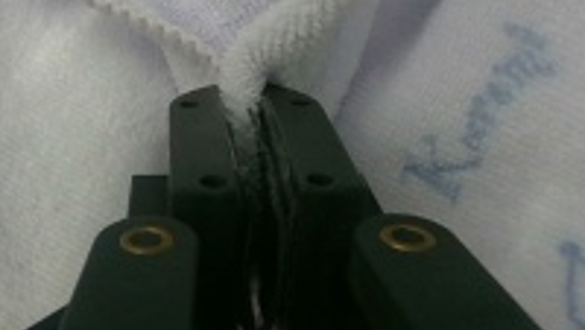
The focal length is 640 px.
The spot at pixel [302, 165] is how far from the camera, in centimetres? The estimated depth of the spot at pixel [302, 165] from the camera is 8.7 cm.
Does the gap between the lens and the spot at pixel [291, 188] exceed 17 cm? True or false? false
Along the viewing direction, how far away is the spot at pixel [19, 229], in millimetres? Looking through the camera, the spot at pixel [19, 229] is about 115 mm away.
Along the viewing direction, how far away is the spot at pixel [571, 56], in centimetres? The camera is separated from the spot at pixel [571, 56] by 11.2 cm.
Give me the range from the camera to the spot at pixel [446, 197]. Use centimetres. The distance from the camera to the spot at pixel [446, 197] is 11.1 cm.
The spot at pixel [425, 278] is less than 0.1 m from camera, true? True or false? true
